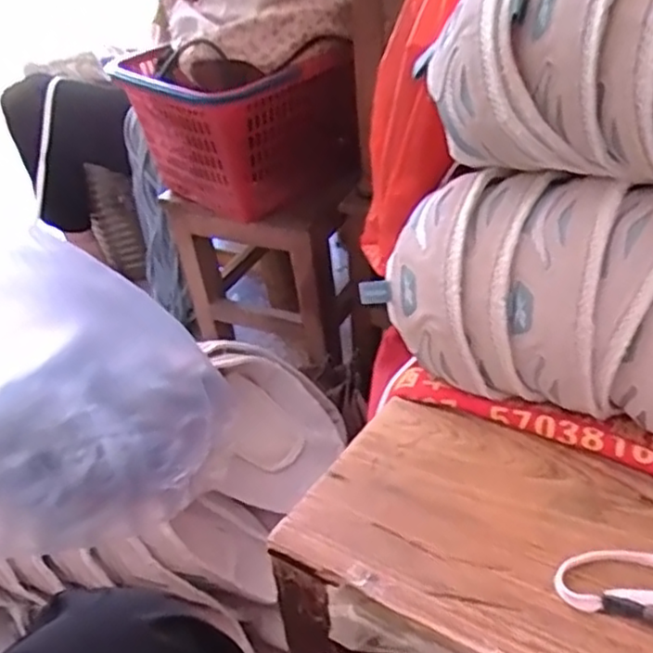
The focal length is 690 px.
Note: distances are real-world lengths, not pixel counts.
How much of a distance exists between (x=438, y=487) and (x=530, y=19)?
0.939ft

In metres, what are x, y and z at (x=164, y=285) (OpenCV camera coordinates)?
(-0.300, -0.077, 1.272)

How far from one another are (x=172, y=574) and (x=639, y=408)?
0.465m

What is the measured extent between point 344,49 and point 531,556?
0.596 metres

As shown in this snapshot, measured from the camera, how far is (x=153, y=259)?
1.282 metres

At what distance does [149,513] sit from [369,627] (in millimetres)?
303

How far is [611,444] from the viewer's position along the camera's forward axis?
441 mm

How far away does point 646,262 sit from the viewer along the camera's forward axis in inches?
15.21

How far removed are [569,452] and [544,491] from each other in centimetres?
4.1

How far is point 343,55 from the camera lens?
2.555 feet

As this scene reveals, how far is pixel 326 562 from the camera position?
40.5 centimetres

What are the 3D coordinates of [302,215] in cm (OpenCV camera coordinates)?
(-2.9, -13.6, 84.2)

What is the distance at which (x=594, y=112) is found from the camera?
36.6 cm

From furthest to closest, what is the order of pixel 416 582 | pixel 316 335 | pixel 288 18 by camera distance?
pixel 316 335 → pixel 288 18 → pixel 416 582

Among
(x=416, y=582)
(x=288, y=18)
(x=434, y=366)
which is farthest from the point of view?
(x=288, y=18)

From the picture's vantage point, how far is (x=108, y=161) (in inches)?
53.31

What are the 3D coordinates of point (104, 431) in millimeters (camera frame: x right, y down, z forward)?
(-200, 95, 618)

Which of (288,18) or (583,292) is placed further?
(288,18)

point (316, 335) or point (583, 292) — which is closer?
point (583, 292)

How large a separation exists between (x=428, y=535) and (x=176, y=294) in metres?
0.921

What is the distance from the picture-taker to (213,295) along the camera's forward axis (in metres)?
1.007

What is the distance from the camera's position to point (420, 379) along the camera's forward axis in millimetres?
513

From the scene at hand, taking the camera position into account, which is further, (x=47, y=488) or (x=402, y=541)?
(x=47, y=488)
